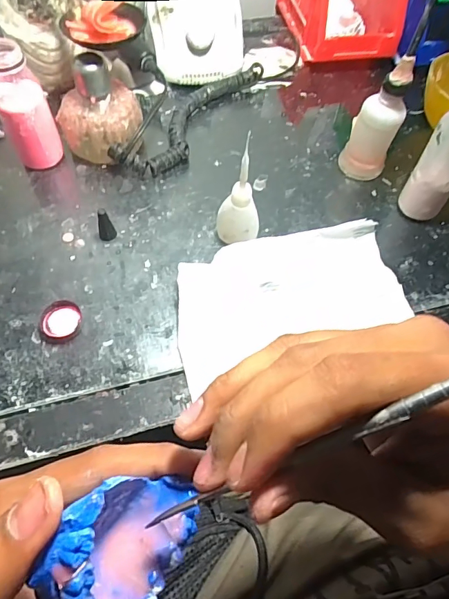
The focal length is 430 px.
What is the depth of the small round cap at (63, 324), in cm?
32.9
